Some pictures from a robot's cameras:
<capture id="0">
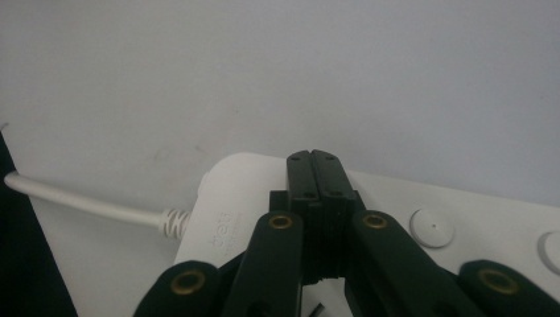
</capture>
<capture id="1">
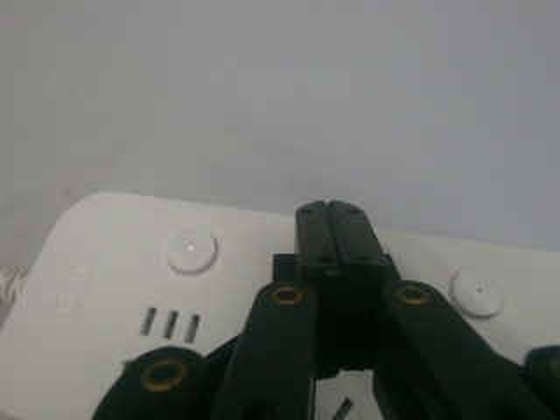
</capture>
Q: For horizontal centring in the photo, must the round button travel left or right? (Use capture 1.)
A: right
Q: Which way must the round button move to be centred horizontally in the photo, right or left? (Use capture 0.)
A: left
